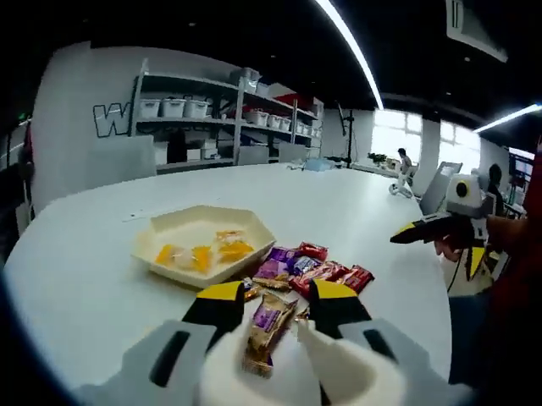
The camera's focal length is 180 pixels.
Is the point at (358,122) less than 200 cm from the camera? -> no
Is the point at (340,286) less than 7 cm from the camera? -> no
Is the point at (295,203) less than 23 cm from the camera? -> no
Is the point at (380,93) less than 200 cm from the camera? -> no
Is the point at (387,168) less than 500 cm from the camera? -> yes
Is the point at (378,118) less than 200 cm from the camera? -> no
